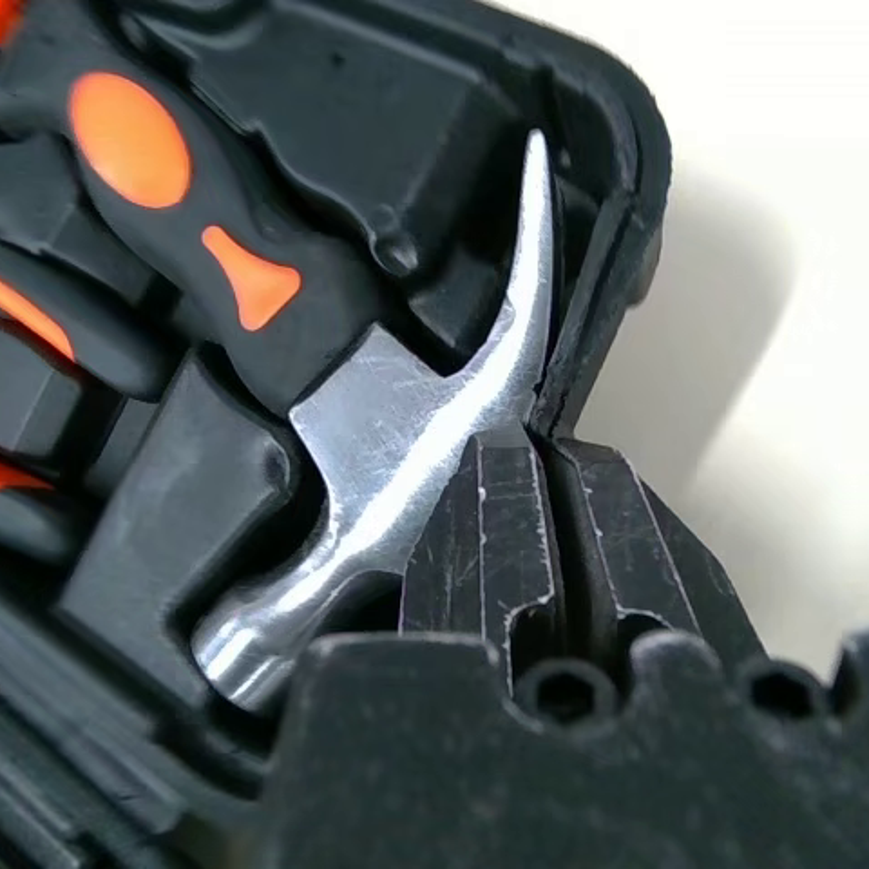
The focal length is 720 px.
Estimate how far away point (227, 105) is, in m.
0.142
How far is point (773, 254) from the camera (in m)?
0.145
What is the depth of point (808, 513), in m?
0.136
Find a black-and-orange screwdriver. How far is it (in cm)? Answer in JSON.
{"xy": [286, 294], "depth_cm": 12.8}
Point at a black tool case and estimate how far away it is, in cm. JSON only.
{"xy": [563, 697], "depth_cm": 6.4}
